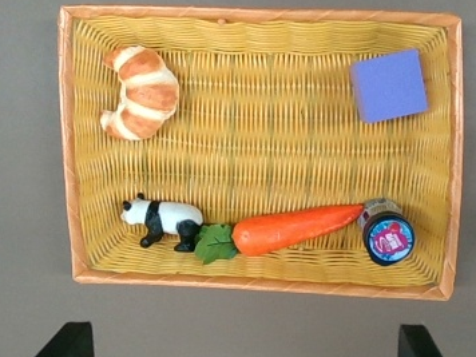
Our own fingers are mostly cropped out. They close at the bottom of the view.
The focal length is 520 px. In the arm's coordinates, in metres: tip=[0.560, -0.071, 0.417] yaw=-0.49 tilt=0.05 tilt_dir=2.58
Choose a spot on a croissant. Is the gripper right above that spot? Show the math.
Croissant: at (150, 86)
Going straight down, the gripper lands at: (289, 184)
Error right in the image ~ -0.137 m
Error up in the image ~ 0.108 m
Image right, in the arm's axes = (cos(yaw), sin(yaw)) = (cos(-0.49), sin(-0.49)) = (0.882, -0.471)
Image up, in the arm's axes = (-sin(yaw), cos(yaw)) = (0.471, 0.882)
Move = error right * image right + error up * image up = -0.137 * (0.882, -0.471) + 0.108 * (0.471, 0.882) = (-0.070, 0.160) m
Goal = tip + move = (0.560, -0.071) + (-0.070, 0.160) = (0.490, 0.089) m
Distance to move = sqrt((-0.070)**2 + 0.160**2) = 0.175 m
Lined up (within 0.02 m)? 0.175 >= 0.02, so no
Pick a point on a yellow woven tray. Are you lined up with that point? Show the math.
Yellow woven tray: at (266, 137)
Going straight down, the gripper lands at: (289, 184)
Error right in the image ~ -0.024 m
Error up in the image ~ 0.052 m
Image right, in the arm's axes = (cos(yaw), sin(yaw)) = (cos(-0.49), sin(-0.49)) = (0.882, -0.471)
Image up, in the arm's axes = (-sin(yaw), cos(yaw)) = (0.471, 0.882)
Move = error right * image right + error up * image up = -0.024 * (0.882, -0.471) + 0.052 * (0.471, 0.882) = (0.003, 0.057) m
Goal = tip + move = (0.560, -0.071) + (0.003, 0.057) = (0.563, -0.014) m
Distance to move = sqrt(0.003**2 + 0.057**2) = 0.057 m
Lined up (within 0.02 m)? 0.057 >= 0.02, so no
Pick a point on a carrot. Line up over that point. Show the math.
Carrot: at (261, 234)
Going straight down, the gripper lands at: (289, 184)
Error right in the image ~ -0.030 m
Error up in the image ~ -0.051 m
Image right, in the arm's axes = (cos(yaw), sin(yaw)) = (cos(-0.49), sin(-0.49)) = (0.882, -0.471)
Image up, in the arm's axes = (-sin(yaw), cos(yaw)) = (0.471, 0.882)
Move = error right * image right + error up * image up = -0.030 * (0.882, -0.471) + (-0.051) * (0.471, 0.882) = (-0.050, -0.031) m
Goal = tip + move = (0.560, -0.071) + (-0.050, -0.031) = (0.510, -0.102) m
Distance to move = sqrt((-0.050)**2 + (-0.031)**2) = 0.059 m
Lined up before moving (within 0.02 m)? 0.059 >= 0.02, so no
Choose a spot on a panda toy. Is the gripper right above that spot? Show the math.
Panda toy: at (165, 217)
Going straight down, the gripper lands at: (289, 184)
Error right in the image ~ -0.133 m
Error up in the image ~ -0.031 m
Image right, in the arm's axes = (cos(yaw), sin(yaw)) = (cos(-0.49), sin(-0.49)) = (0.882, -0.471)
Image up, in the arm's axes = (-sin(yaw), cos(yaw)) = (0.471, 0.882)
Move = error right * image right + error up * image up = -0.133 * (0.882, -0.471) + (-0.031) * (0.471, 0.882) = (-0.132, 0.035) m
Goal = tip + move = (0.560, -0.071) + (-0.132, 0.035) = (0.428, -0.036) m
Distance to move = sqrt((-0.132)**2 + 0.035**2) = 0.137 m
Lined up (within 0.02 m)? 0.137 >= 0.02, so no
